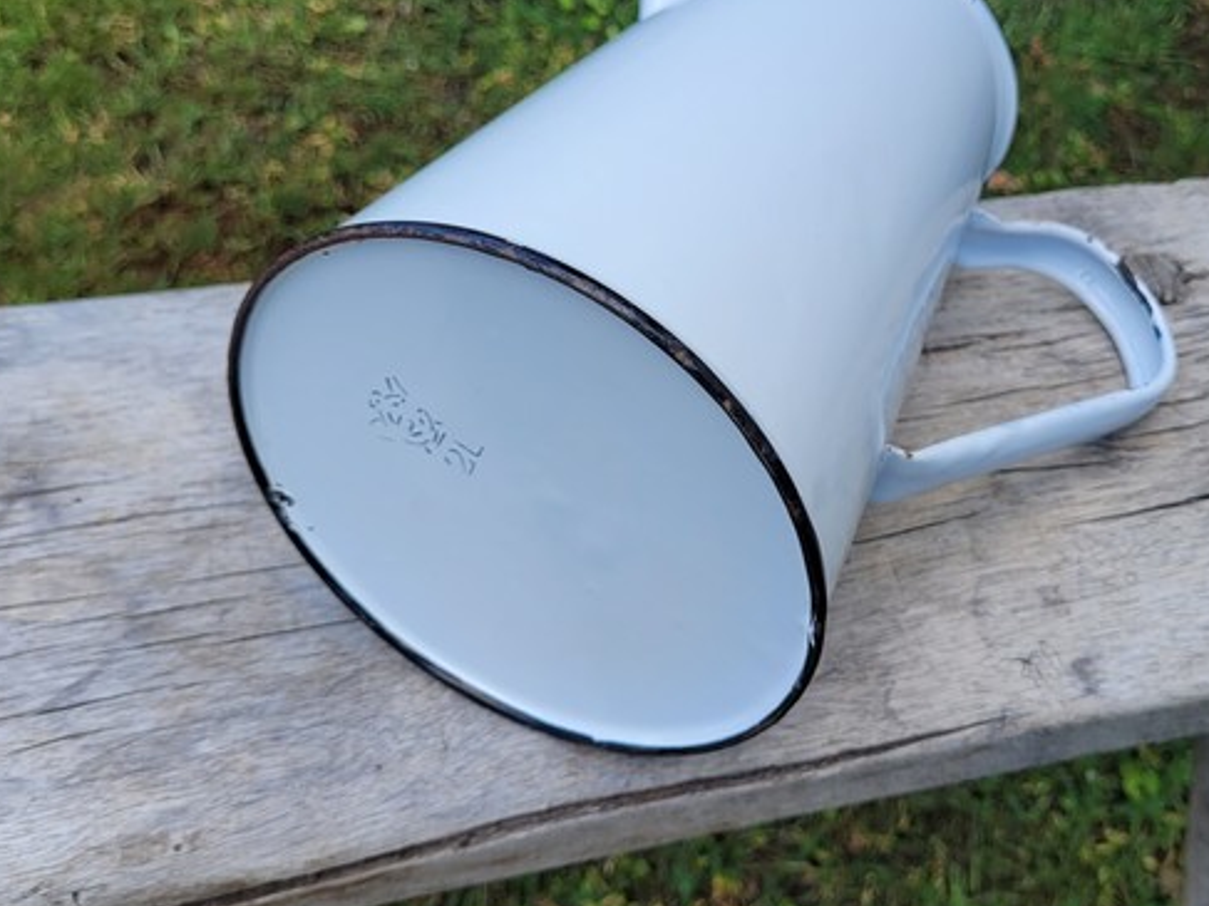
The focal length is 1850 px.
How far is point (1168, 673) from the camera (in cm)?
59.3
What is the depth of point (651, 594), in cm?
47.5
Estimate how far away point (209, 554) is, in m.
0.602
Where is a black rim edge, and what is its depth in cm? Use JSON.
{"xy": [634, 321], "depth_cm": 41.6}
